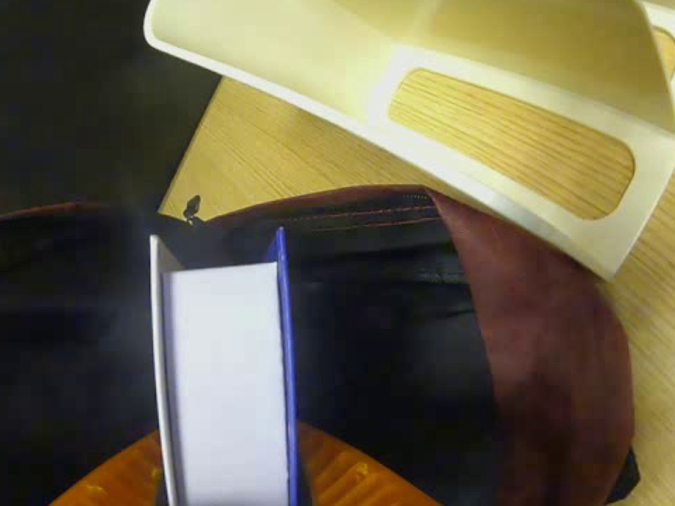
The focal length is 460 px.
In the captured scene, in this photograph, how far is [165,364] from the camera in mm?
91

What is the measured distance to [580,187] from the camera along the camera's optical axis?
0.207m

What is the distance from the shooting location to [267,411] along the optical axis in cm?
9.3

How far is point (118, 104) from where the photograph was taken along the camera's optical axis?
0.414 meters

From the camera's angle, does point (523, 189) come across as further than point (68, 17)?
No

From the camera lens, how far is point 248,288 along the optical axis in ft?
0.312

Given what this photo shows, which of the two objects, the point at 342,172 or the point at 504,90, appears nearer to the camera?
the point at 504,90

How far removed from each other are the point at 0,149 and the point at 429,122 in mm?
399

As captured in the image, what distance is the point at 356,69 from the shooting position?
0.293 m

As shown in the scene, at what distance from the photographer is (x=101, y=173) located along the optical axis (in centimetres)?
45.0

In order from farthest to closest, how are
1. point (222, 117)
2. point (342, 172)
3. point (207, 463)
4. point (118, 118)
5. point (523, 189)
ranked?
1. point (222, 117)
2. point (118, 118)
3. point (342, 172)
4. point (523, 189)
5. point (207, 463)

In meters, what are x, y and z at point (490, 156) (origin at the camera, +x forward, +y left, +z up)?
(0.249, -0.092, 0.061)

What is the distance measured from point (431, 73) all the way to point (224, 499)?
29.7cm

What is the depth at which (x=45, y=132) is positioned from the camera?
0.371 metres

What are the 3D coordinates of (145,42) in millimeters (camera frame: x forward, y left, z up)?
(391, 187, 252)

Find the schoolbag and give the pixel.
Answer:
(99, 340)

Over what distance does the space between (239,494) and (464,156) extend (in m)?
0.235

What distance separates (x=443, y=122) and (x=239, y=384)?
0.239m
